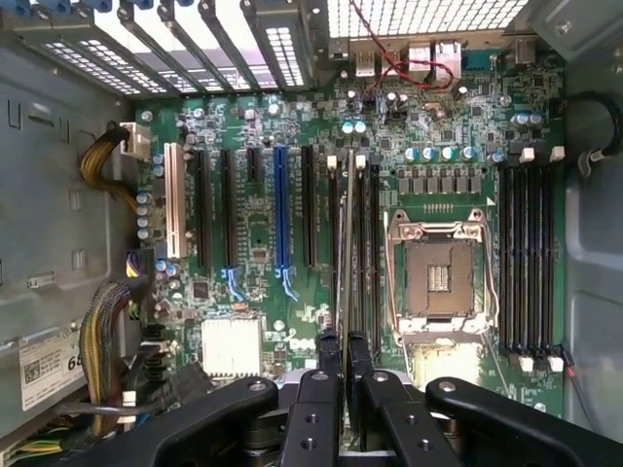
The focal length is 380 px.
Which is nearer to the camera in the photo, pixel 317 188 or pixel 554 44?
pixel 554 44

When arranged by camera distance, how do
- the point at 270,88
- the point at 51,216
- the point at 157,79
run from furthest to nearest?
the point at 270,88, the point at 157,79, the point at 51,216

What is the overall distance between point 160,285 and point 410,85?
246 mm

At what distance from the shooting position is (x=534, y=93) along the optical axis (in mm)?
276

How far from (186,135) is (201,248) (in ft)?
0.29

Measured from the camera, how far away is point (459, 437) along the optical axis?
0.10 m

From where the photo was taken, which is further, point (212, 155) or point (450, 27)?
point (212, 155)

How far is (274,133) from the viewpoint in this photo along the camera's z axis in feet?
0.96

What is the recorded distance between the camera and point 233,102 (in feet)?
0.96

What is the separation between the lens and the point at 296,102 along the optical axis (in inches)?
11.41

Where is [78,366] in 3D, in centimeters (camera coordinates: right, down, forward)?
(-15.1, 8.3, 24.6)

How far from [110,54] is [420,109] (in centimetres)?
20.7

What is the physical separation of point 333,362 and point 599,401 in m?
0.23

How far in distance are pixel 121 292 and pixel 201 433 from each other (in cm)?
17.2

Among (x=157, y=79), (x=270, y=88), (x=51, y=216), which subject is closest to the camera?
(x=51, y=216)

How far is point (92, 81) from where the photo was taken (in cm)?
25.6

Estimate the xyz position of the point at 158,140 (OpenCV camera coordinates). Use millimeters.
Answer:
(-119, -76, 299)

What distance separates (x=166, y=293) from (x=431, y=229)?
8.31 inches

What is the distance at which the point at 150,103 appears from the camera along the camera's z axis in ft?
0.98

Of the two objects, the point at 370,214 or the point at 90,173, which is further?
the point at 370,214

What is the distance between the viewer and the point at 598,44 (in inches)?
8.12

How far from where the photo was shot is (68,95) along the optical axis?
23.8cm

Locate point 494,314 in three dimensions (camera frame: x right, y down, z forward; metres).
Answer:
(0.136, 0.057, 0.283)
